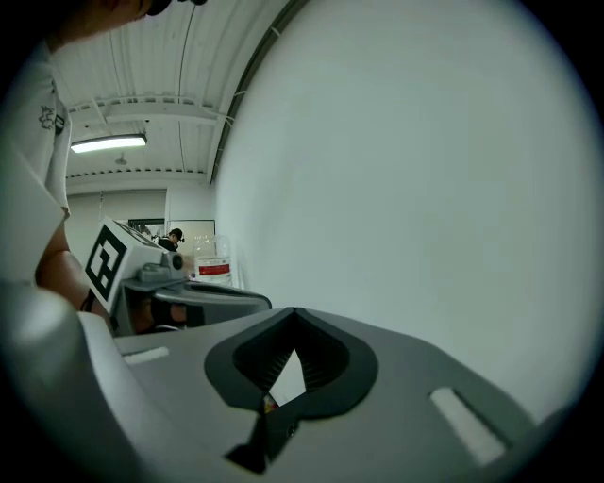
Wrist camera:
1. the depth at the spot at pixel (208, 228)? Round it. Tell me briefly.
The camera sees the spot at pixel (208, 228) at a depth of 302 cm.
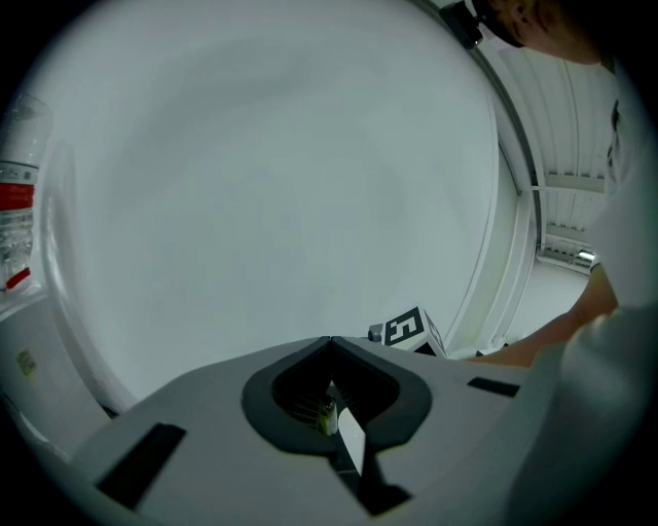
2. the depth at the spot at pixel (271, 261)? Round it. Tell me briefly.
The camera sees the spot at pixel (271, 261) at a depth of 29 cm.
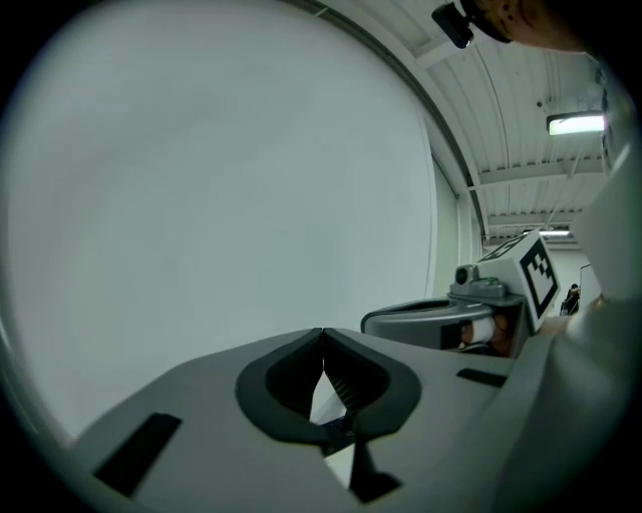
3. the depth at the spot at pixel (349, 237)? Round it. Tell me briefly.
The camera sees the spot at pixel (349, 237) at a depth of 37 cm.
